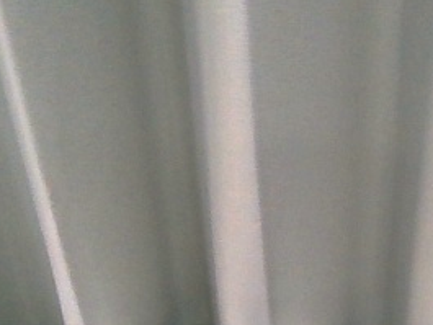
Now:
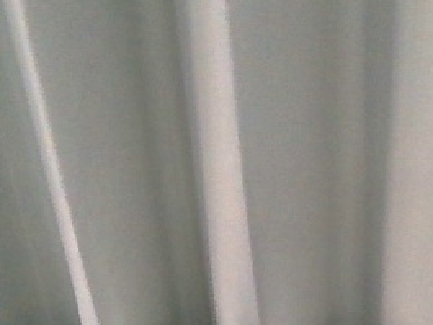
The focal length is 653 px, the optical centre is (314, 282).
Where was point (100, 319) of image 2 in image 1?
[85, 316]
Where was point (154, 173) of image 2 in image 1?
[149, 150]
